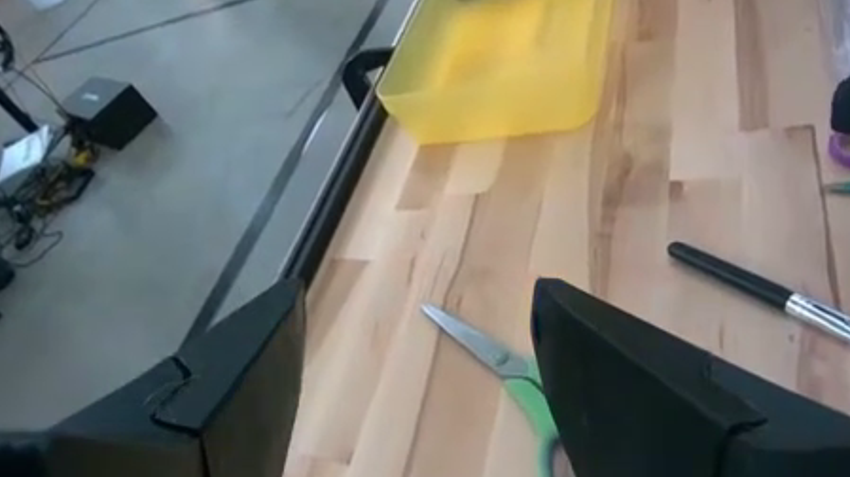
Is the silver ferrule closer to the right or left edge of the photo?
right
If a tag for the gripper must sit beside it facing away from the silver ferrule, should it go on the gripper's left or right side?
left
